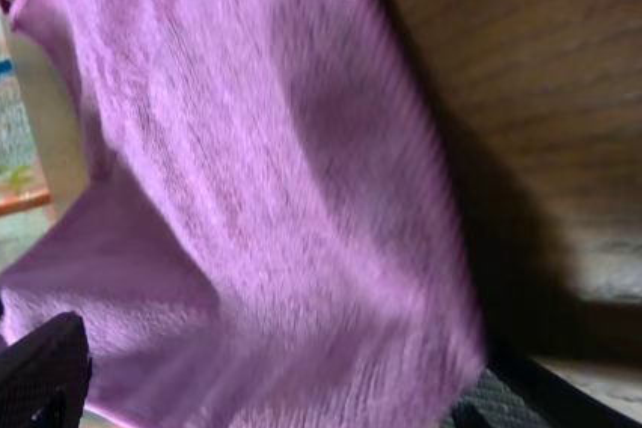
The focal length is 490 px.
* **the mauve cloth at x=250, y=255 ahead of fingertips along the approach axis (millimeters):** 55
